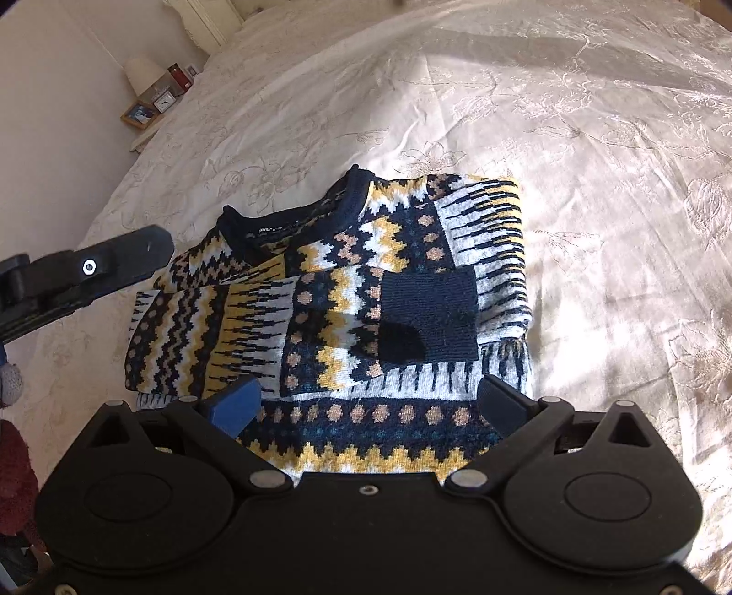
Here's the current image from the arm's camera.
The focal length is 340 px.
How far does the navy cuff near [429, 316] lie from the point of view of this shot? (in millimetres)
Maybe 231 mm.
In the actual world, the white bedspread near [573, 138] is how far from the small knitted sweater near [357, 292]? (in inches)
Close to 9.5 in.
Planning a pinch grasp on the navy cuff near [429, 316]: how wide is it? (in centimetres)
Looks like 6.7 cm.
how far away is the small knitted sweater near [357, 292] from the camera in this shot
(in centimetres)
About 25.7 cm.
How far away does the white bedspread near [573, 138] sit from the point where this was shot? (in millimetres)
Roughly 248 mm.
